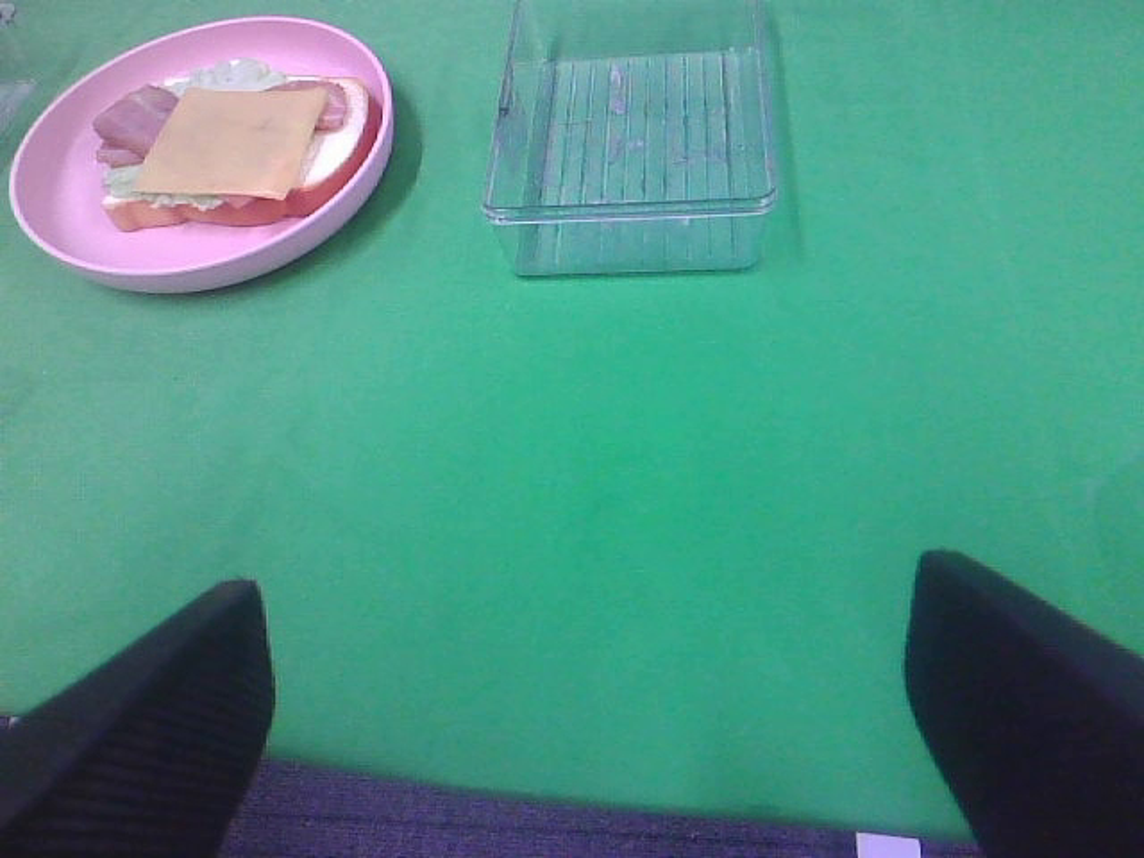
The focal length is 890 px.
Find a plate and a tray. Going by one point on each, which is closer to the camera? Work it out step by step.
Plate: pixel (45, 197), depth ≈ 48.6 cm
Tray: pixel (630, 217), depth ≈ 40.2 cm
Comparison: 40.2 < 48.6
Answer: tray
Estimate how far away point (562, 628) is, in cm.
34.0
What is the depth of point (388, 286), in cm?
44.8
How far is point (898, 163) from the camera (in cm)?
45.7
